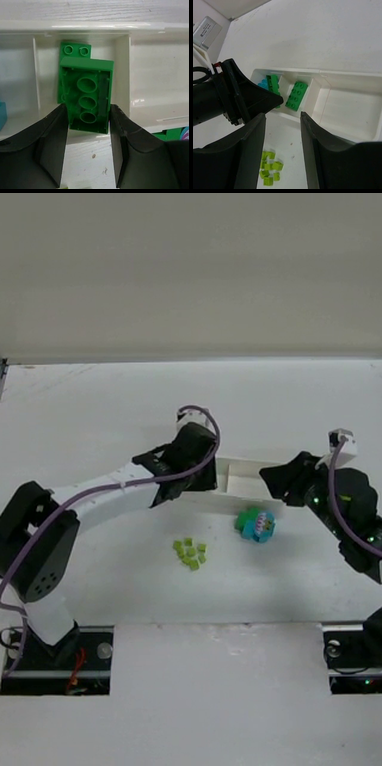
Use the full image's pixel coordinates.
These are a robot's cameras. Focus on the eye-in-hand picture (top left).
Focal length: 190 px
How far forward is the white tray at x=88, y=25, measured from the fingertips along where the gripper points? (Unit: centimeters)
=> about 4.8 cm
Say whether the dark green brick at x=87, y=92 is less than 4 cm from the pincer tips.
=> yes
